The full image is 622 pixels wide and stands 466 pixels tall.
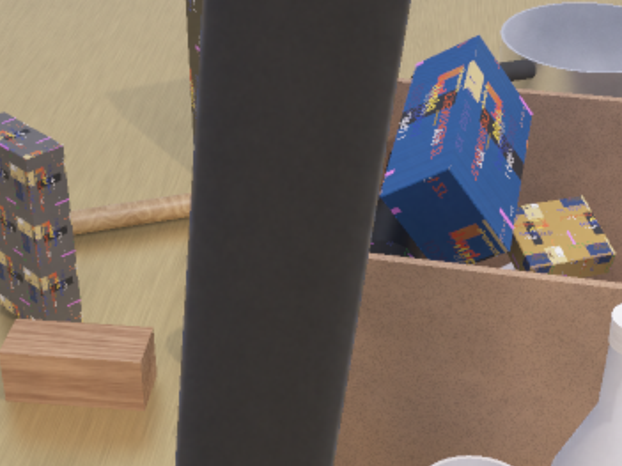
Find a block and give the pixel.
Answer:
(78, 364)

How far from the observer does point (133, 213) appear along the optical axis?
142.3cm

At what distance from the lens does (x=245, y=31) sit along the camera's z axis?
53.7 cm

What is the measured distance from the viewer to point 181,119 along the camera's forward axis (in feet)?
5.424

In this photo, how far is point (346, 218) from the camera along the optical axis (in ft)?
1.949

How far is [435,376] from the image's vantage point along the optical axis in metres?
1.004

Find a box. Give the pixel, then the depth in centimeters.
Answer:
(29, 222), 120.4 centimeters

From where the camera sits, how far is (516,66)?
149.2 cm
